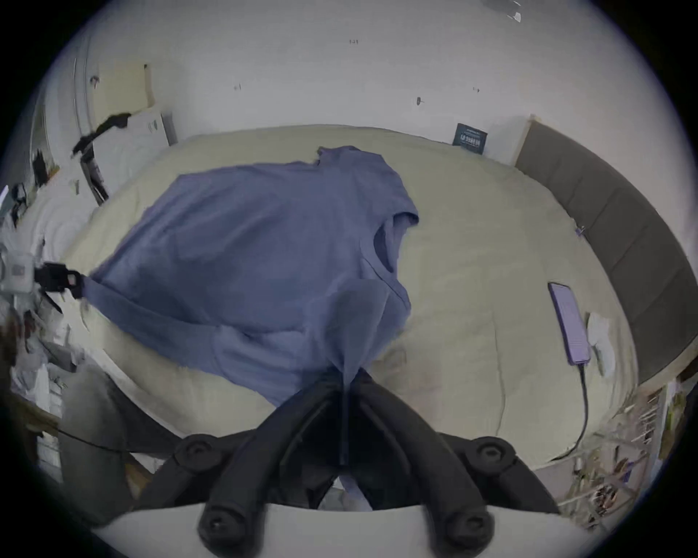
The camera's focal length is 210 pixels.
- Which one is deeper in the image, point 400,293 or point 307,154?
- point 307,154
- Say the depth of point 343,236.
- approximately 29.4 cm
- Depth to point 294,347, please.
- approximately 18.5 cm
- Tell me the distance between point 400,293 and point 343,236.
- approximately 11.8 cm
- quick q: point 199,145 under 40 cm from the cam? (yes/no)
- no
